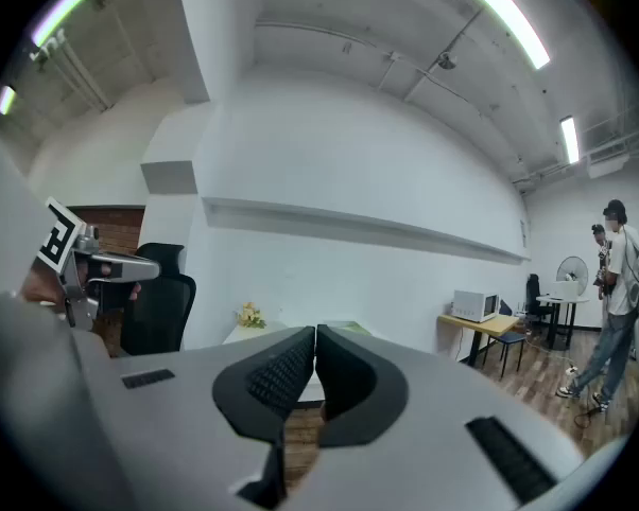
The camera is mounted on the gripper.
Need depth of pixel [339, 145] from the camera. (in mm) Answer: approx. 1062mm
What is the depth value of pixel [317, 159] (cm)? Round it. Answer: approx. 101cm
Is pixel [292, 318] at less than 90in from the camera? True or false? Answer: true
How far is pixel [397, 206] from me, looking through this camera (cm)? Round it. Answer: approx. 111cm
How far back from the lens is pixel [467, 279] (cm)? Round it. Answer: approx. 147cm
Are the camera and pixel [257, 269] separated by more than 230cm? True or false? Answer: false
